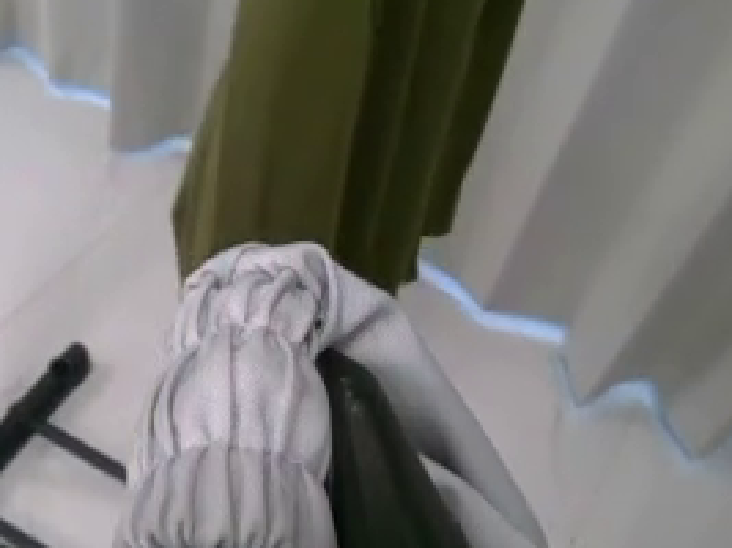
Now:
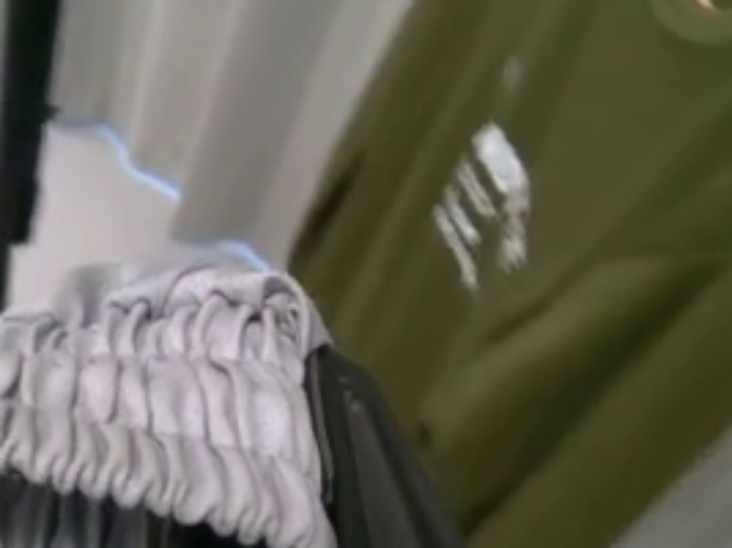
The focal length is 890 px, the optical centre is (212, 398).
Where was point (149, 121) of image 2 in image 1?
[59, 34]
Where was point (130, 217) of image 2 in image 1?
[71, 138]
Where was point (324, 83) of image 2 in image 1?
out of view
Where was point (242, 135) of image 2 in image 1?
[165, 20]
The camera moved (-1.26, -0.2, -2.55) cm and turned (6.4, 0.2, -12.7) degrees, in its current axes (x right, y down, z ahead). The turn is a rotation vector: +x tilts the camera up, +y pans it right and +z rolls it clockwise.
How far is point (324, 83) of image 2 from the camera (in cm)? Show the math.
In image 1: out of view, so can't triangulate
Depth by eye ≈ 127.9 cm
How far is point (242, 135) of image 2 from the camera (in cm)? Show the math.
In image 1: (165, 20)
Lens distortion: small
Without the rotation = (165, 20) rotated by (-6.4, -0.2, 12.7) degrees = (234, 130)
Parallax in x = 234 − 242 = -8 px, too small to triangulate
Depth by eye ≈ 138.4 cm
